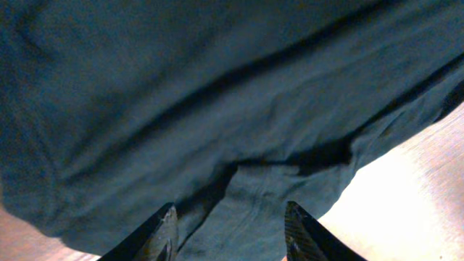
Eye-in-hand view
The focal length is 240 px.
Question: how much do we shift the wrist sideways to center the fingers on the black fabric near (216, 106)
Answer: Left 0.010 m.

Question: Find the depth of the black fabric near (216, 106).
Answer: 0.155 m.

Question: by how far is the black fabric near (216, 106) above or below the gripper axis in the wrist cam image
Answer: Up 0.019 m.

